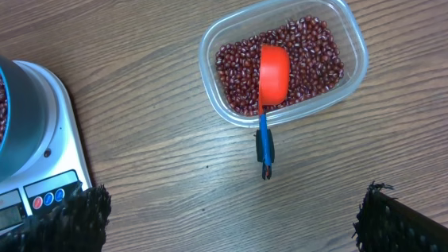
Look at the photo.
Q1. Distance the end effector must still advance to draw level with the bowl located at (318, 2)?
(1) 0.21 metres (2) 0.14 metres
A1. 1

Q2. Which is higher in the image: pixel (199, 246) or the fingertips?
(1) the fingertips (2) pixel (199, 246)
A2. 1

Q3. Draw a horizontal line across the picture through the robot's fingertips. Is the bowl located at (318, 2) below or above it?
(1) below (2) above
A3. 2

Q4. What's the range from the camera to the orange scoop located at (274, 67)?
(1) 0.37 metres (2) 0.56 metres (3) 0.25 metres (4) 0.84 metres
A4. 3

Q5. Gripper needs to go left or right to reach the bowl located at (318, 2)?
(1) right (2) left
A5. 1

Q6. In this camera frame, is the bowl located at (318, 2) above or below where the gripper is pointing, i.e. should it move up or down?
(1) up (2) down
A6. 1

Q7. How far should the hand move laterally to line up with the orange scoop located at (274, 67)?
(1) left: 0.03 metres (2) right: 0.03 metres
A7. 2

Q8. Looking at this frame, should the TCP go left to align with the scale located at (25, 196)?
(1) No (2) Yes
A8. 2

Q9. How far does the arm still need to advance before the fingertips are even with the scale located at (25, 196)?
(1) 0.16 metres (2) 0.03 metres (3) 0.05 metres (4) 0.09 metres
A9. 1

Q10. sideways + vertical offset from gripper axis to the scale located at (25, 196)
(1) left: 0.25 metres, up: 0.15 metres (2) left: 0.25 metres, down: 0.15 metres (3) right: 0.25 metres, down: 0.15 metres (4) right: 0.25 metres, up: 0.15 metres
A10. 2

